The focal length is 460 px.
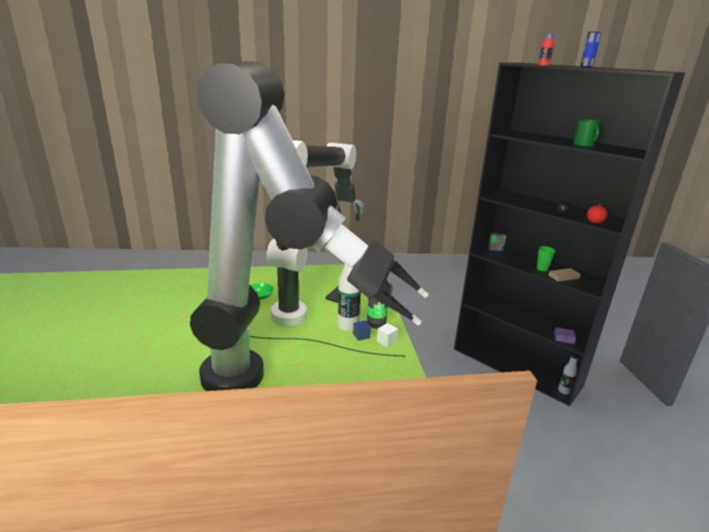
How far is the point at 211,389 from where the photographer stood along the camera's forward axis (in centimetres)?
98.7

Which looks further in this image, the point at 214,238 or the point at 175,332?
the point at 175,332

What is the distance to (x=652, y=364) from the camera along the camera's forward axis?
2446 millimetres

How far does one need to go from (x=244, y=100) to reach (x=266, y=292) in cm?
76.4

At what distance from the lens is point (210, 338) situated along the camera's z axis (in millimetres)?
940

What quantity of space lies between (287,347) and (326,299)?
10.06 inches

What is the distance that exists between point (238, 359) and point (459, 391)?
55.0 centimetres

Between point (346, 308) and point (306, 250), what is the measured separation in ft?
0.603

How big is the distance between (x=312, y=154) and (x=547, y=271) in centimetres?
157.0

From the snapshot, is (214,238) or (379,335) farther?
(379,335)

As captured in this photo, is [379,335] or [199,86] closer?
[199,86]

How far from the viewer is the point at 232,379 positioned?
995 millimetres

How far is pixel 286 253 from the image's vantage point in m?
1.161

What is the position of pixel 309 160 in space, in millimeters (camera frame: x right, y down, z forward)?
(-113, -268, 1168)

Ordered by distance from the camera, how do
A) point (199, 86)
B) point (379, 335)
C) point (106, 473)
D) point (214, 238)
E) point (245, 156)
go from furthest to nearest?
point (379, 335), point (214, 238), point (245, 156), point (199, 86), point (106, 473)

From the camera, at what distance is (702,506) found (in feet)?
6.063

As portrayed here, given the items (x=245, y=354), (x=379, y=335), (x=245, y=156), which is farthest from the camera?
(x=379, y=335)

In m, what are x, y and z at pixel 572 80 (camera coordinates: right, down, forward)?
(0.982, -0.838, 2.084)

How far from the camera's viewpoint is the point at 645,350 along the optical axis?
2492mm

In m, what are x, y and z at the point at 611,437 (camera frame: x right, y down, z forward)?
(1.206, 0.803, 2.162)

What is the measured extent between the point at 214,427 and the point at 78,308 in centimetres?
93.9

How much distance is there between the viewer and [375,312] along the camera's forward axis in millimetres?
1232

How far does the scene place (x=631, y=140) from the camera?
78.67 inches
